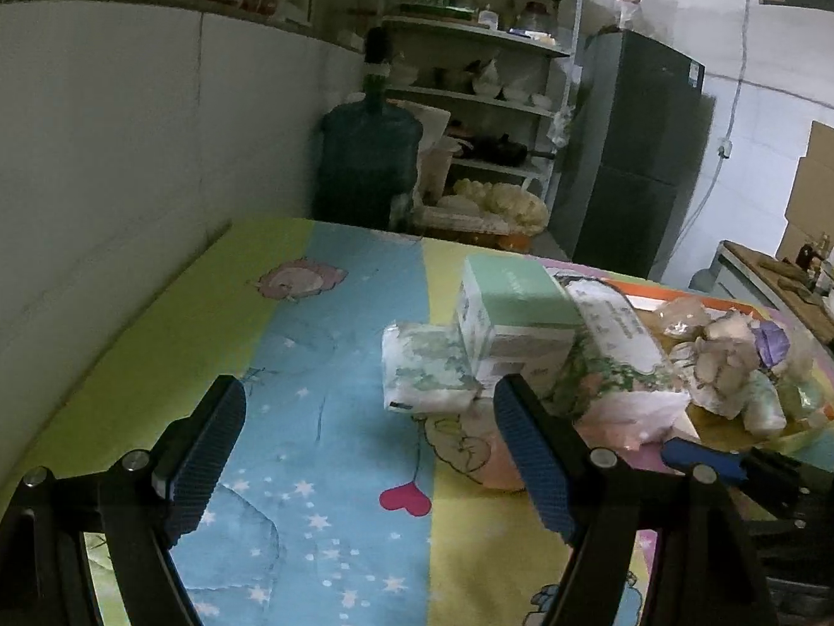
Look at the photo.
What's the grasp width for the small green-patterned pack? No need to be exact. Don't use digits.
fifty-five millimetres
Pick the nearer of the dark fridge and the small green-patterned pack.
the small green-patterned pack
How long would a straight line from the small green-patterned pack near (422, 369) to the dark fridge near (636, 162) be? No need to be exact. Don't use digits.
one thousand nine hundred seventy-seven millimetres
